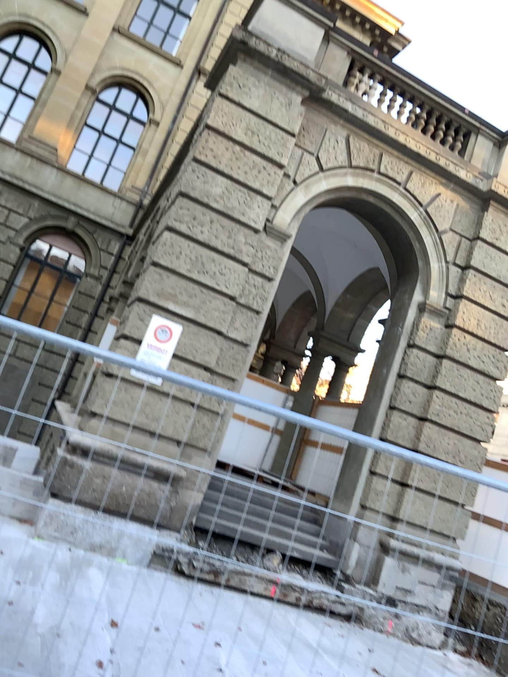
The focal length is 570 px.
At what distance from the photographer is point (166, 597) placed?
2.17 m

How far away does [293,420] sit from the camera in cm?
226

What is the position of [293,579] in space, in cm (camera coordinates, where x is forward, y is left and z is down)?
(220, -16, 96)

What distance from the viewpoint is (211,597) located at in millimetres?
2191

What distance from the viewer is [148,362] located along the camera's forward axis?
2.27 m

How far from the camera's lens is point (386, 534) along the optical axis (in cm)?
228

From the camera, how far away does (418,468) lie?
92.2 inches

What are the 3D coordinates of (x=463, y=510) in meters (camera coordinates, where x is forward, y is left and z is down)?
(2.37, -0.88, 0.75)

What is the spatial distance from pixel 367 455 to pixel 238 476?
0.54 metres

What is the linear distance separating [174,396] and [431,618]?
1.35 m

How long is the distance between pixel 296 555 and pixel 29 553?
1004mm

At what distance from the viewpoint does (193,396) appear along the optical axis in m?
2.26

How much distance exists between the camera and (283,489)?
7.46ft

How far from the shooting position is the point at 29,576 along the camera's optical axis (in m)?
2.08

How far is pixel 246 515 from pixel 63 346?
3.21 feet

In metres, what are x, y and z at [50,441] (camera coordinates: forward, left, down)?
(2.17, 0.78, 0.42)
